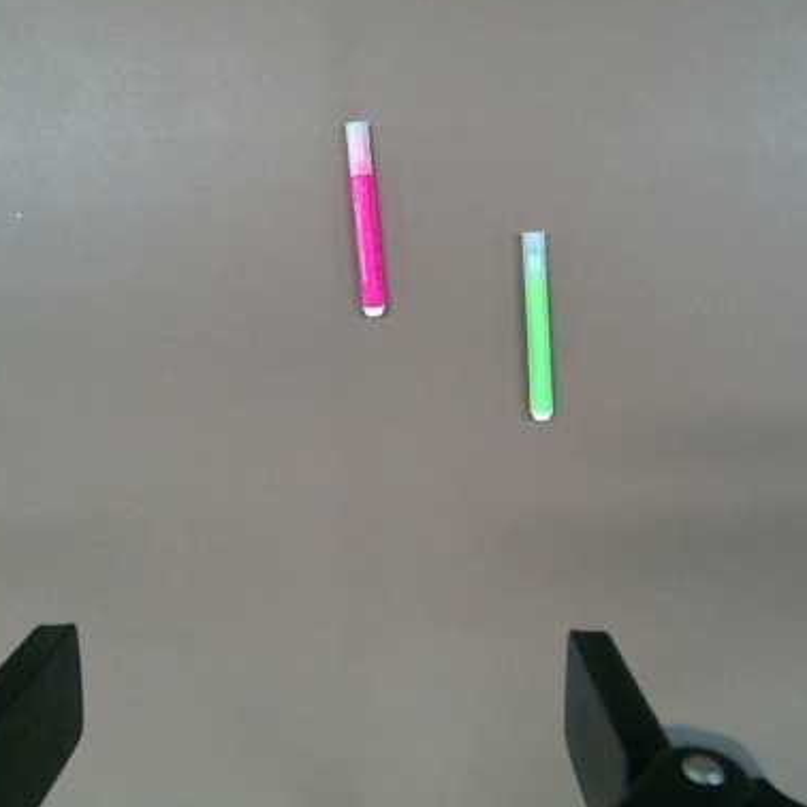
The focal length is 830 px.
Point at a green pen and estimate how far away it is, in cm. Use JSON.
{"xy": [534, 325], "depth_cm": 58.1}
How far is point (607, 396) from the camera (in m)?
0.591
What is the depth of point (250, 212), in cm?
58.1
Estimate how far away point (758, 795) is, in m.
0.102
